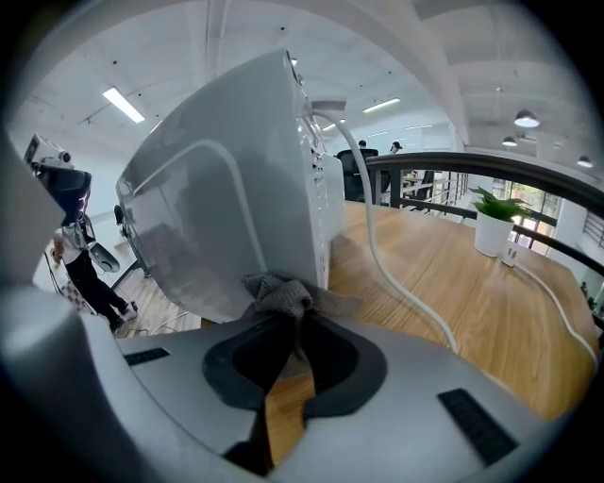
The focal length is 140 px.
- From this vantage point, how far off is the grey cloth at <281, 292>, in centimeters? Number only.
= 9.9
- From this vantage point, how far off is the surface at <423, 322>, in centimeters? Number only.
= 14.2
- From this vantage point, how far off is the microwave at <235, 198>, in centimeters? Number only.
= 10.4
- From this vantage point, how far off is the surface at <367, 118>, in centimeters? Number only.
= 400.2
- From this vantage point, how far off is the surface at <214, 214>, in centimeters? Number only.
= 11.1
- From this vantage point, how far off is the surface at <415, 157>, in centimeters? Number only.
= 51.6
